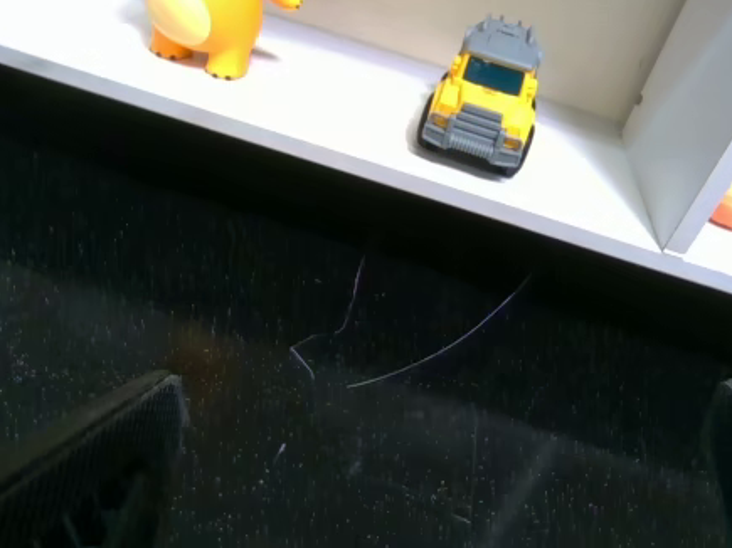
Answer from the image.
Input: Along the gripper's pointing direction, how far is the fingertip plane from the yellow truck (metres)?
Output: 0.223 metres
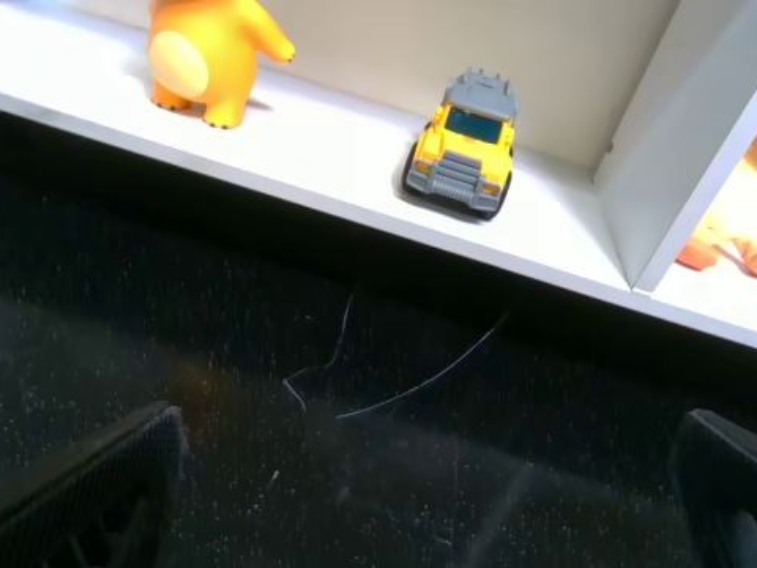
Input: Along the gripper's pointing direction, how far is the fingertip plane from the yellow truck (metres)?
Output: 0.222 metres
